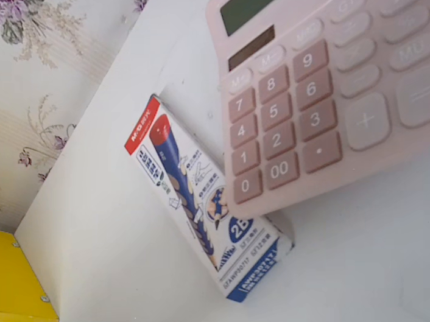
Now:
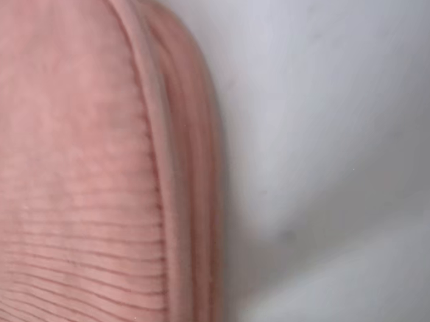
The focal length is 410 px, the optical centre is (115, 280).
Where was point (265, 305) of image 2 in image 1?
out of view
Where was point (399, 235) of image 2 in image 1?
out of view
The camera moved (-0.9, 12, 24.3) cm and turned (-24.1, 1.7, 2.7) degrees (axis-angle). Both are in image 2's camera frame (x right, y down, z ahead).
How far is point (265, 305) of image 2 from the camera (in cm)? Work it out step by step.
Match in image 1: out of view, so can't triangulate
Depth ≈ 10.2 cm
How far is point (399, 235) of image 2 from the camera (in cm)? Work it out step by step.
Match in image 1: out of view, so can't triangulate
Depth ≈ 7.8 cm
